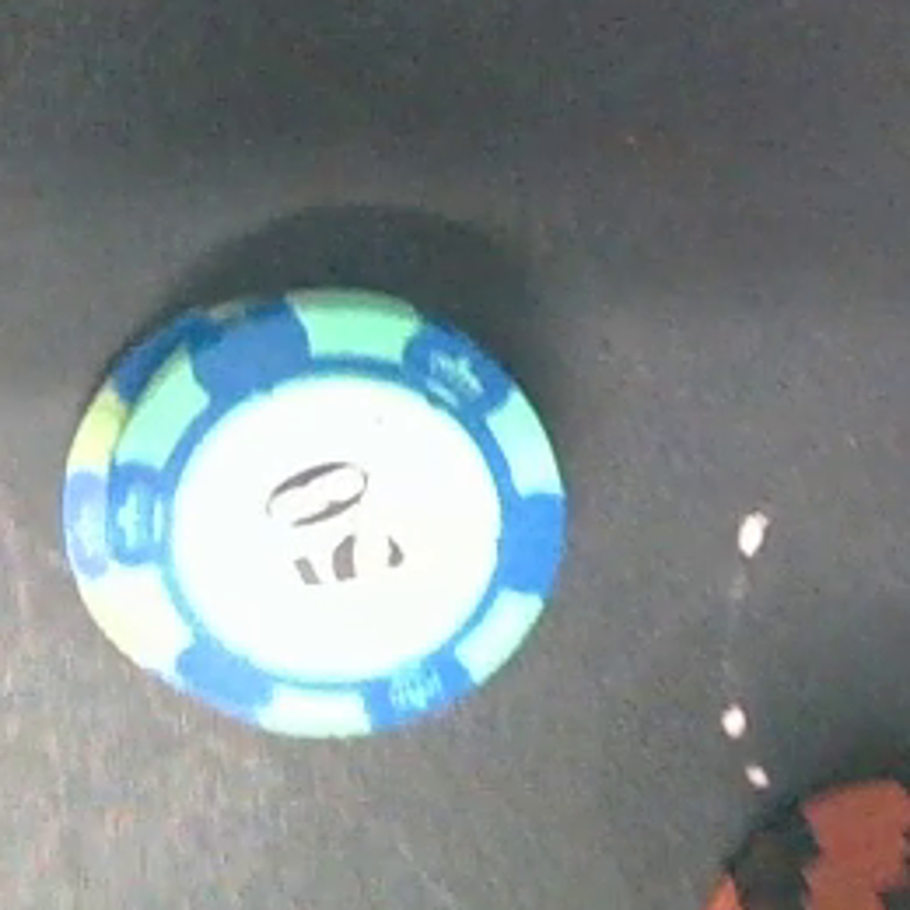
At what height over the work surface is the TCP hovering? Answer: 1.4 inches.
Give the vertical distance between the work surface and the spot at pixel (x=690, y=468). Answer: 0.0 inches.
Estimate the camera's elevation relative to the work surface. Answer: 4.7 inches.
